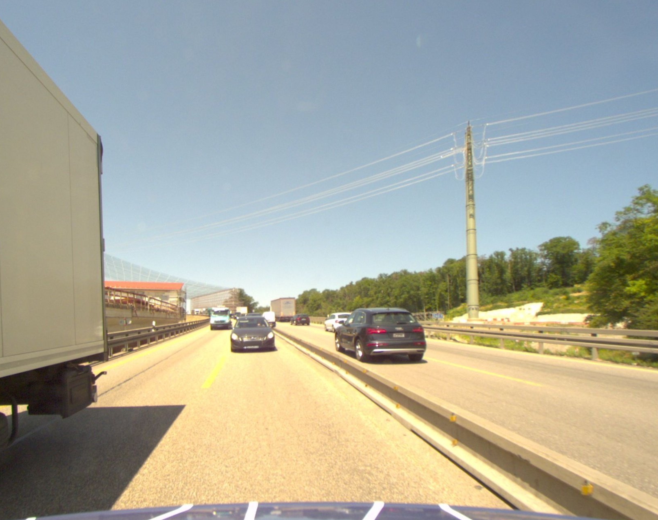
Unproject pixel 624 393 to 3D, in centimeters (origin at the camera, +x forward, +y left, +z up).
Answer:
(794, -535, -259)

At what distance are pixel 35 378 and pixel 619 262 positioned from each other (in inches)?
3180

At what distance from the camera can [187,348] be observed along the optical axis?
17143mm

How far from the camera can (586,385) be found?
8.65 m

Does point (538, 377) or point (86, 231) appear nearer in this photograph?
point (86, 231)

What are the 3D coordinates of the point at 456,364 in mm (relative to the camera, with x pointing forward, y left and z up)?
(11736, -3625, -3176)

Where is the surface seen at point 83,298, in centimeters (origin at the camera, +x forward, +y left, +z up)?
(387, 291, -43)

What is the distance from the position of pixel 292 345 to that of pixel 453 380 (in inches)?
377

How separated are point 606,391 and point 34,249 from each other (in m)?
9.81

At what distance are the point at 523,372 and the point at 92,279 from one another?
33.9 feet

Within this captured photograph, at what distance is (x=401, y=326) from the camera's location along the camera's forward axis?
9745 millimetres

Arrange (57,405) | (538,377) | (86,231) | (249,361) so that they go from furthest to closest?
1. (249,361)
2. (538,377)
3. (86,231)
4. (57,405)

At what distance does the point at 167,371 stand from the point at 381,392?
706 centimetres

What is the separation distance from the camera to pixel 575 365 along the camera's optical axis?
11.6 metres

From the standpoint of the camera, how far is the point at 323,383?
824 centimetres

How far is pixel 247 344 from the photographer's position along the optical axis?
45.4 feet

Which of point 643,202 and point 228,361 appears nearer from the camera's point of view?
point 228,361

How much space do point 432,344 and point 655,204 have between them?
58.1 m

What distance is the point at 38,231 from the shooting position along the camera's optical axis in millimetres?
3103

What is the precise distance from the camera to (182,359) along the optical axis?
1264 cm

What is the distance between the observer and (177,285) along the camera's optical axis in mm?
73985

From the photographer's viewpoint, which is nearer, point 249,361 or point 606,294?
point 249,361

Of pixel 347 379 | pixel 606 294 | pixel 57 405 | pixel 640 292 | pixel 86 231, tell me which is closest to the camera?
pixel 57 405
